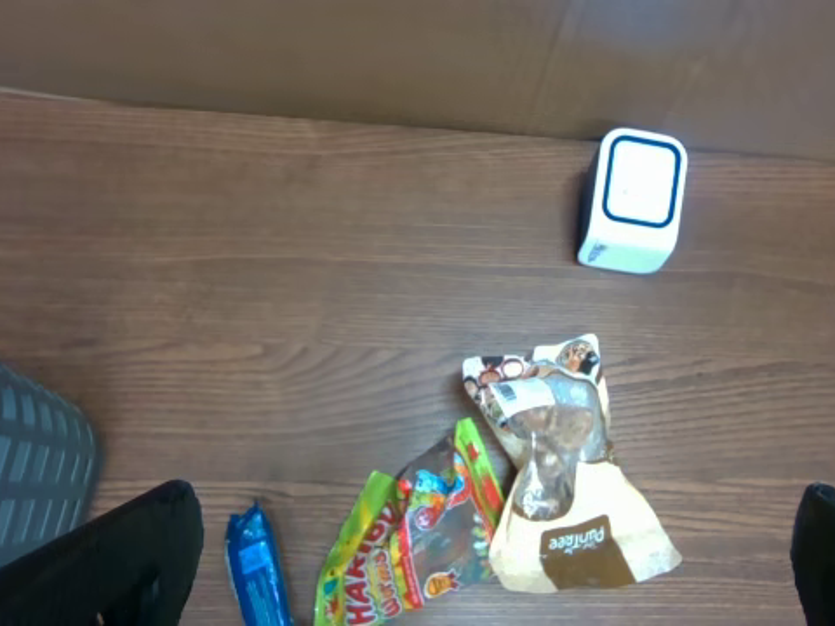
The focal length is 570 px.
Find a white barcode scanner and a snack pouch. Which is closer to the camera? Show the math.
White barcode scanner: pixel (630, 216), depth ≈ 54.9 cm
Snack pouch: pixel (409, 553), depth ≈ 44.2 cm
Depths: 44.2 < 54.9
Closer: snack pouch
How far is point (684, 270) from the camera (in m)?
0.614
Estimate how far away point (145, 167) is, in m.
0.563
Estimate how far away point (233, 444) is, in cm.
49.3
